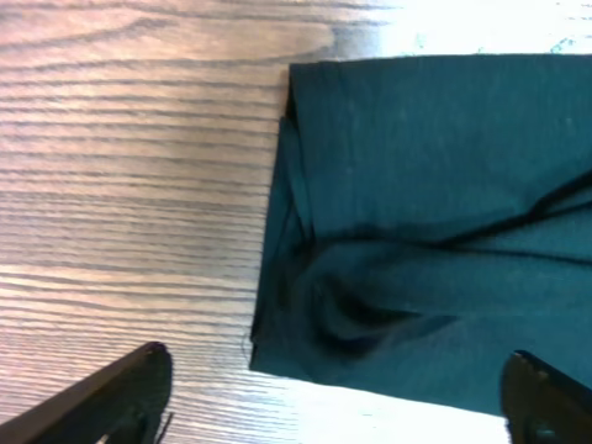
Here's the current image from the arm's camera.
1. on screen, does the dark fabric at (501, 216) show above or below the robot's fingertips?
Above.
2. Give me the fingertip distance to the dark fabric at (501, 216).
12.4 centimetres.
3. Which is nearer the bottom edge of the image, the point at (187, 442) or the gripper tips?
The point at (187, 442).
